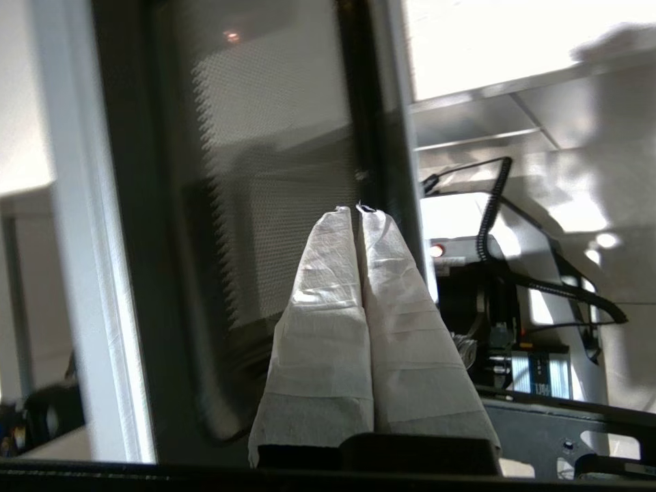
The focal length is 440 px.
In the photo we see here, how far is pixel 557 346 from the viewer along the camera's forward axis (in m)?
0.901

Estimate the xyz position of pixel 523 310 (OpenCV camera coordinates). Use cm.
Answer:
(40.3, 13.3, 92.0)

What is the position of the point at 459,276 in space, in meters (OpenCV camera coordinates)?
(0.287, 0.067, 0.977)

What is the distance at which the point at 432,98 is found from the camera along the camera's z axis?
1.167 feet

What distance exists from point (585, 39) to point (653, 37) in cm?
3.7

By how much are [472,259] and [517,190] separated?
18.6 cm

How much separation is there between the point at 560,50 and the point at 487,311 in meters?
0.733

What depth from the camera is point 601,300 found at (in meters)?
0.866

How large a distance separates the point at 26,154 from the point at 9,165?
6.5 centimetres

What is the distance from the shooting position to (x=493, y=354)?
3.177 feet

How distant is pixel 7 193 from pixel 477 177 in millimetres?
895

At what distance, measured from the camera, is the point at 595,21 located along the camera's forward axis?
297 millimetres

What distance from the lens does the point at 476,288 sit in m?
0.964

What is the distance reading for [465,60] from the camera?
0.339 meters

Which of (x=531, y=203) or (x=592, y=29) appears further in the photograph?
(x=531, y=203)

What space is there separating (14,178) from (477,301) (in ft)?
3.039

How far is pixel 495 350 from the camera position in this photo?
965mm

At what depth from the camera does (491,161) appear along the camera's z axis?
2.982 feet

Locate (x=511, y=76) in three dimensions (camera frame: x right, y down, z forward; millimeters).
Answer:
(134, -124, 325)
